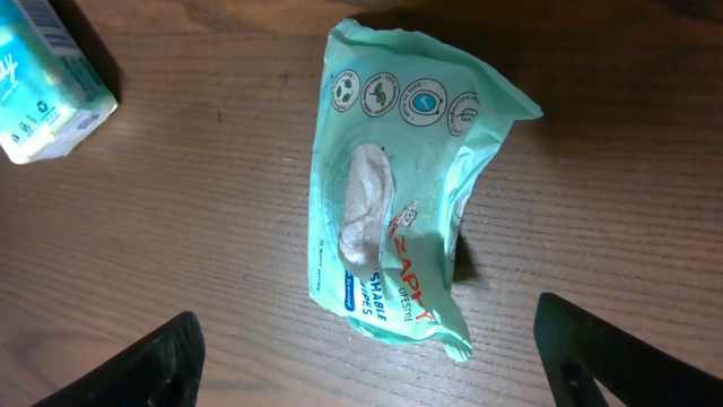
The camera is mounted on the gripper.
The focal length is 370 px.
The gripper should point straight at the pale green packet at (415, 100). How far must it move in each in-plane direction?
Pointing the fingers straight at the pale green packet at (415, 100) calls for a shift of 17 millimetres to the right and 53 millimetres up.
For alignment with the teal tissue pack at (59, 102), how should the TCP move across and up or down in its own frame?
Relative to where the gripper currently aims, the teal tissue pack at (59, 102) lies 130 millimetres to the left and 45 millimetres up.
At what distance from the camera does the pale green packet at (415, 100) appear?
Along the camera's viewing axis, the pale green packet at (415, 100) is 109 millimetres out.
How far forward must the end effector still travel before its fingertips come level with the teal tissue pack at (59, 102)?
The forward offset of the teal tissue pack at (59, 102) from the gripper's fingertips along the tool axis is 88 millimetres.
